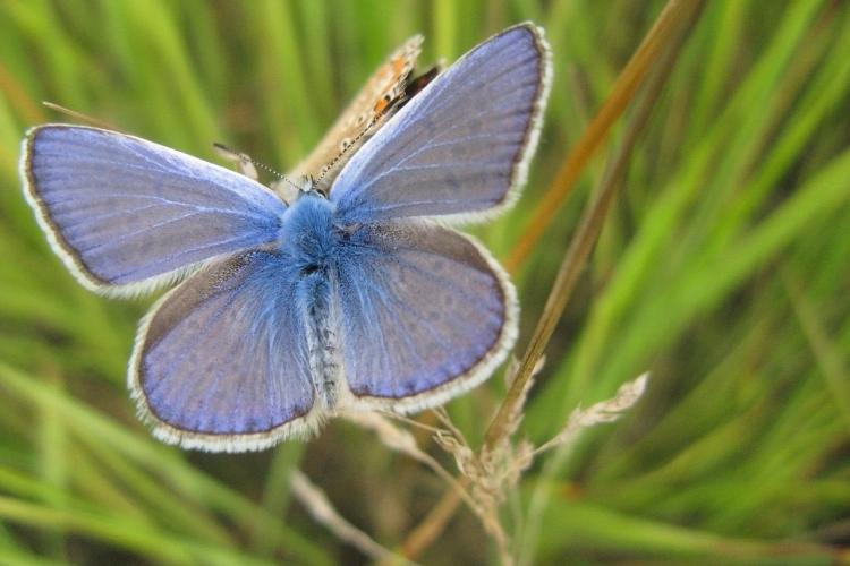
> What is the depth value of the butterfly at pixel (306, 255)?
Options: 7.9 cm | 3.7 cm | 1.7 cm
7.9 cm
